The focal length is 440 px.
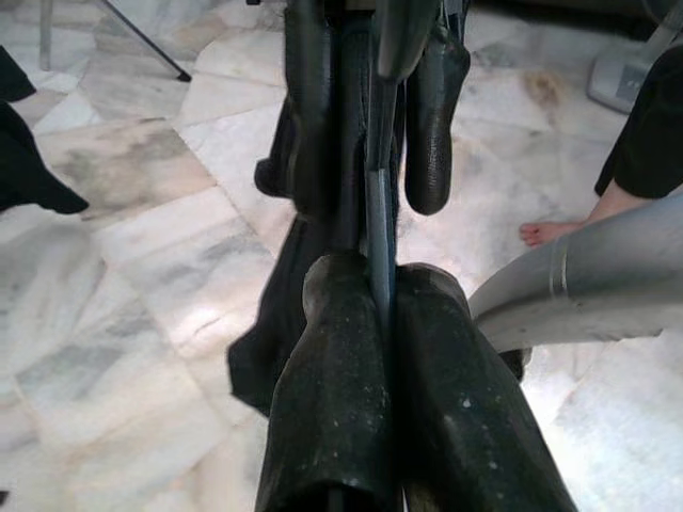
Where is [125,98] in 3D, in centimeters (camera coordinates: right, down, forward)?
(-63.3, -45.4, 122.7)

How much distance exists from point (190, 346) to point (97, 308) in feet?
0.744

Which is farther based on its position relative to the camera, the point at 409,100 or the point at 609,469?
the point at 609,469

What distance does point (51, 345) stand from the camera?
34.71 inches

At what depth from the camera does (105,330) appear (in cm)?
89.8

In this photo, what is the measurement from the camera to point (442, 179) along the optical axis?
135mm

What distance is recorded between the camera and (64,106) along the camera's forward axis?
3.966 feet

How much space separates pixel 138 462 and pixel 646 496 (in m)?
0.925

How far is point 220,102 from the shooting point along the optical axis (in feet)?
4.033

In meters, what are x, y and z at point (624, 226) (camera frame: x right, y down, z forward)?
(0.227, -0.024, 0.349)

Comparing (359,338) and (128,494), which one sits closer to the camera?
(359,338)

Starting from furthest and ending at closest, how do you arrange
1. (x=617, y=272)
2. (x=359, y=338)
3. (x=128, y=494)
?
1. (x=128, y=494)
2. (x=617, y=272)
3. (x=359, y=338)

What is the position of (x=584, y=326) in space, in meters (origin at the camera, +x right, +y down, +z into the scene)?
(0.219, 0.065, 0.394)

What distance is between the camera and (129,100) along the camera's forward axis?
4.019 feet

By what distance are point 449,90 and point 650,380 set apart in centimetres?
102.3

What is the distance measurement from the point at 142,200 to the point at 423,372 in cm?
113.2

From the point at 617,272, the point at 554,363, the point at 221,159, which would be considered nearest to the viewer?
the point at 617,272

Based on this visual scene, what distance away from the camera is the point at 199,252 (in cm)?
99.4

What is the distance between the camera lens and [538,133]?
1216 mm

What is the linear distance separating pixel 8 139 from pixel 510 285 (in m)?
0.884

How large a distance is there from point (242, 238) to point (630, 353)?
89.6 cm

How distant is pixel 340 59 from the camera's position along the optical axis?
0.425 feet

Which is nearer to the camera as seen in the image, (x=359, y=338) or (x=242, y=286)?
(x=359, y=338)
